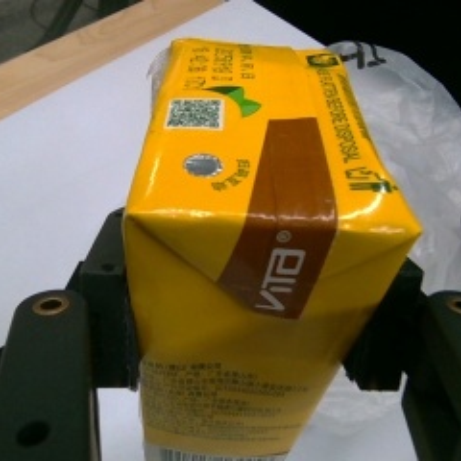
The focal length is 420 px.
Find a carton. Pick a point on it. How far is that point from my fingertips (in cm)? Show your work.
Where the fingertips would meet: at (225, 238), depth ≈ 11.2 cm
Carton: at (260, 250), depth ≈ 6.3 cm
Ahead = object depth − fingertip depth = 6.3 − 11.2 = -4.9 cm
Right of the fingertips ≈ 0.1 cm
Down from the fingertips ≈ 0.1 cm
Straight-line distance = √(ahead² + right² + down²) = √((-4.9)² + 0.1² + 0.1²) = 4.9 cm
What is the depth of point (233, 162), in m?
0.069
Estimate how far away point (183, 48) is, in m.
0.096
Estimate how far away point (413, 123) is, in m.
0.377
